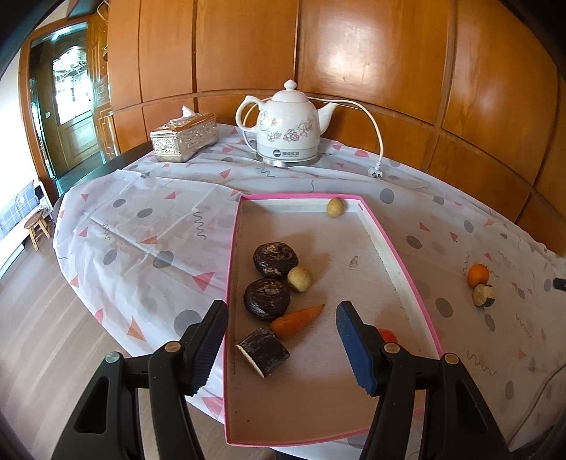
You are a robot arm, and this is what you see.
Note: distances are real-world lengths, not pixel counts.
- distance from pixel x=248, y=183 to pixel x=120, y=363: 36.5 cm
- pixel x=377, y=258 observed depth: 26.0 cm
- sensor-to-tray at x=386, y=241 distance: 24.9 cm
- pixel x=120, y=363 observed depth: 5.5 cm
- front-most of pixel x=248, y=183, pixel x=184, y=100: pixel x=248, y=183
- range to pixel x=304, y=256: 25.9 cm
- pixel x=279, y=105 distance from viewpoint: 38.6 cm
